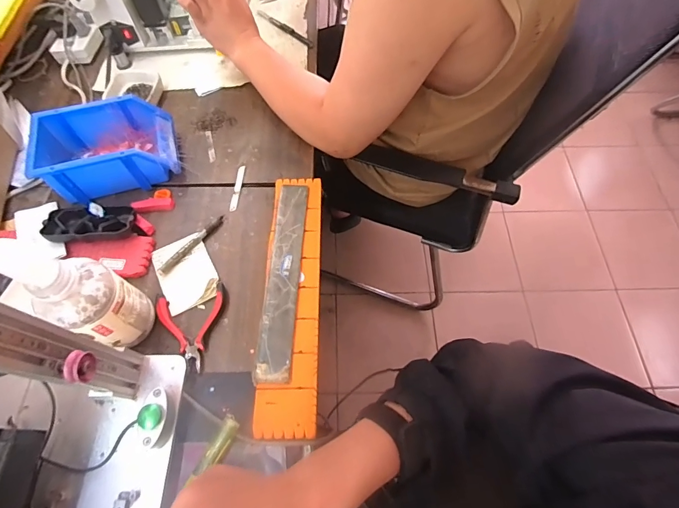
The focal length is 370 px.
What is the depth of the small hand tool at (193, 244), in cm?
52.4
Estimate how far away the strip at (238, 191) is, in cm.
57.4
